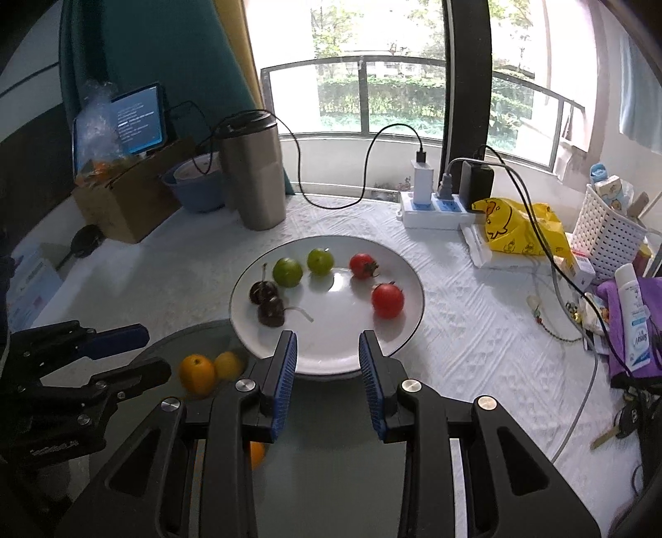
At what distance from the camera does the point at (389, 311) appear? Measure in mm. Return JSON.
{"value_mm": 213}
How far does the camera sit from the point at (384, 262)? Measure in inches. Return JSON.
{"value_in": 10.4}
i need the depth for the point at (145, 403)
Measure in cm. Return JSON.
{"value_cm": 17.0}
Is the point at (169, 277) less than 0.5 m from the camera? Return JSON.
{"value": true}
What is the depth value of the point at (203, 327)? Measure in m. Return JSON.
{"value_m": 0.239}
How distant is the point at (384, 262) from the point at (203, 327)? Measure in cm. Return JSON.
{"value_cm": 20.3}
